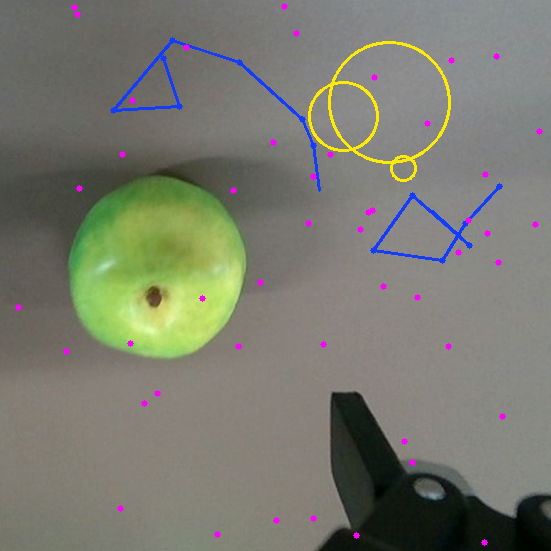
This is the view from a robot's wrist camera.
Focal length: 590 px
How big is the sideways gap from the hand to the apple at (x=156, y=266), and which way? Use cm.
Left: 0.5 cm

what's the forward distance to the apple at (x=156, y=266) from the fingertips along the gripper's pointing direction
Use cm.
9.5 cm

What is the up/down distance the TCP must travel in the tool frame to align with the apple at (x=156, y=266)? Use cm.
Up: 1.6 cm

